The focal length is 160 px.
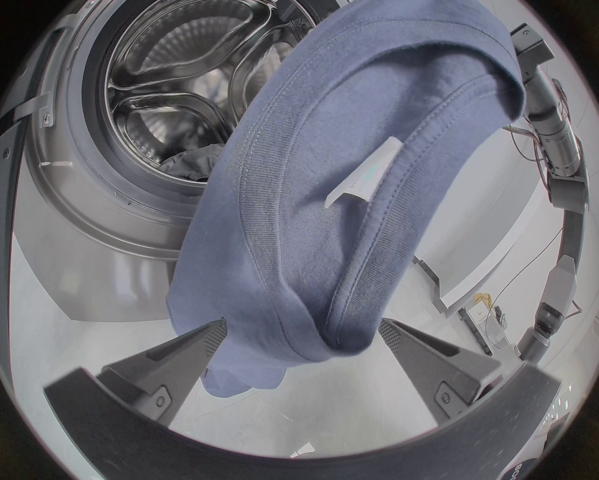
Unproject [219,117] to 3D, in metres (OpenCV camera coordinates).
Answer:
(-0.202, -0.306, 0.320)

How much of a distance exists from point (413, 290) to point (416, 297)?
104 mm

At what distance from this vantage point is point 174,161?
230 mm

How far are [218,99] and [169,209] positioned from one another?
0.324 meters

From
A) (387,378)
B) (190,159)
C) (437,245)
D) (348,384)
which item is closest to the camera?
(190,159)

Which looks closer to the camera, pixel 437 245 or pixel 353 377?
pixel 353 377

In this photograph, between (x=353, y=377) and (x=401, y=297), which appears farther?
(x=401, y=297)

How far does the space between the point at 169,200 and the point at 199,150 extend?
0.170 metres

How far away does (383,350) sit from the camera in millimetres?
558

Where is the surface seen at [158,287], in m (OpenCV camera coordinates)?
(-0.236, 0.081, 0.212)

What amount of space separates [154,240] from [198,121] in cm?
34.2

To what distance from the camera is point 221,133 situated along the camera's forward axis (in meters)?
0.359

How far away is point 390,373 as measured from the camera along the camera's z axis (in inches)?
18.76

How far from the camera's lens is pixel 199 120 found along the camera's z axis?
0.309 meters

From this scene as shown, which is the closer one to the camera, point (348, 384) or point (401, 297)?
point (348, 384)

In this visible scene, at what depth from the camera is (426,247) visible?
6.394 ft

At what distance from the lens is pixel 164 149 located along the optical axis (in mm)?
316

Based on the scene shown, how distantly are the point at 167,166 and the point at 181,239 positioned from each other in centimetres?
15.8

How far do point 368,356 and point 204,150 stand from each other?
2.619 feet

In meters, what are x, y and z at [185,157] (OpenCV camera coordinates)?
(-0.201, -0.144, 0.230)

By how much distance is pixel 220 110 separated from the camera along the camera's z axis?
306 millimetres

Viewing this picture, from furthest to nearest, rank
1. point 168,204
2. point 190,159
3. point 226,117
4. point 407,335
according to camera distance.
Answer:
point 226,117, point 190,159, point 168,204, point 407,335

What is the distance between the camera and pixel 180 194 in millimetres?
186
